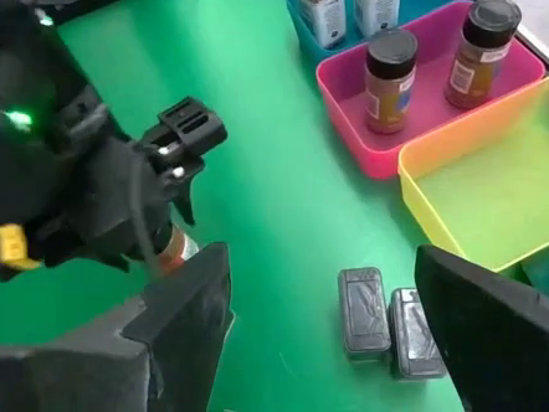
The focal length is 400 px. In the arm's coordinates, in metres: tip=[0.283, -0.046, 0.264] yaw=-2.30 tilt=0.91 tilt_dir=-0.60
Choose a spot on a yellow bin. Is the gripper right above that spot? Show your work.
Yellow bin: pixel (519, 174)
Where the gripper would land: (352, 375)
Offset right in the picture ≈ 0.176 m
Offset up in the picture ≈ 0.175 m
Picture right, in the arm's axes = (cos(yaw), sin(yaw)) = (cos(-2.30), sin(-2.30)) = (-0.666, -0.746)
Picture up, in the arm's axes = (-sin(yaw), cos(yaw)) = (0.746, -0.666)
Move = offset right · picture right + offset up · picture up = 0.176 · (-0.666, -0.746) + 0.175 · (0.746, -0.666) = (0.013, -0.248) m
New position = tip + move = (0.283, -0.046) + (0.013, -0.248) = (0.296, -0.294) m
Length of the move = √(0.013² + (-0.248)²) = 0.248 m
Lined up (within 0.02 m)? 0.248 ≥ 0.02, so no
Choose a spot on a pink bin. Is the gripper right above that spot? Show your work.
Pink bin: pixel (439, 109)
Where the gripper would land: (352, 375)
Offset right in the picture ≈ 0.115 m
Offset up in the picture ≈ 0.263 m
Picture right, in the arm's axes = (cos(yaw), sin(yaw)) = (cos(-2.30), sin(-2.30)) = (-0.666, -0.746)
Picture up, in the arm's axes = (-sin(yaw), cos(yaw)) = (0.746, -0.666)
Move = offset right · picture right + offset up · picture up = 0.115 · (-0.666, -0.746) + 0.263 · (0.746, -0.666) = (0.120, -0.261) m
New position = tip + move = (0.283, -0.046) + (0.120, -0.261) = (0.403, -0.307) m
Length of the move = √(0.120² + (-0.261)²) = 0.287 m
Lined up (within 0.02 m)? 0.287 ≥ 0.02, so no
